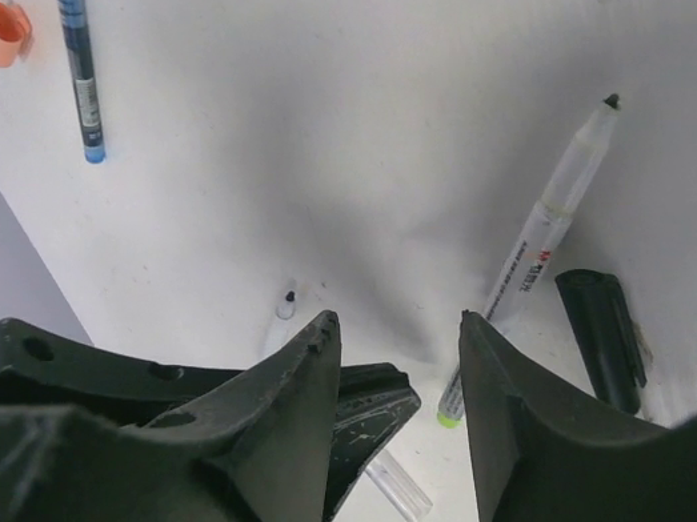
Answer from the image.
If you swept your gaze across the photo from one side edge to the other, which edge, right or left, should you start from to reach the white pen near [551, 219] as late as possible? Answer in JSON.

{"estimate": "left"}

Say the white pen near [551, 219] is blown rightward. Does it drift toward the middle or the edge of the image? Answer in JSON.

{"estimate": "the edge"}

